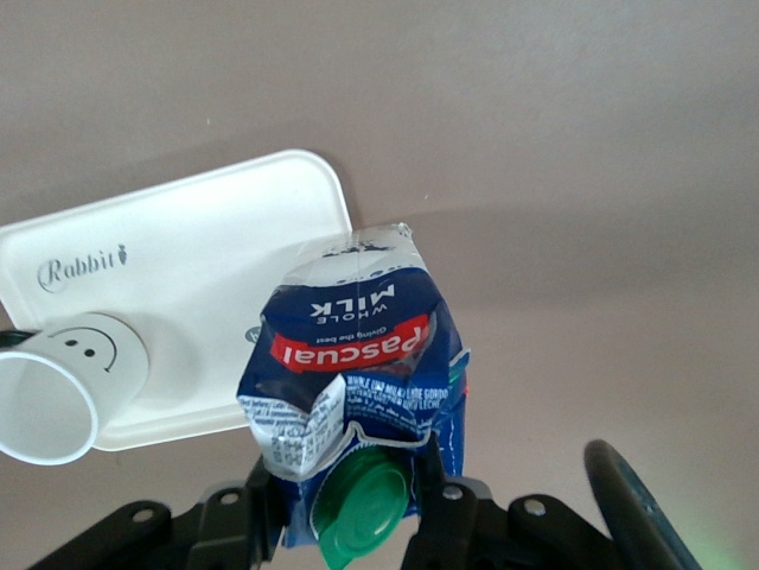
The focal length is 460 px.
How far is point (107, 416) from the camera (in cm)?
34.8
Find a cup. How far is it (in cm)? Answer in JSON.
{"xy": [72, 374], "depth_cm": 32.2}
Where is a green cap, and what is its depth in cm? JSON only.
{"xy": [362, 501], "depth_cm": 13.3}
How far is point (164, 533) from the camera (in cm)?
10.6
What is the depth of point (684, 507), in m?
0.45
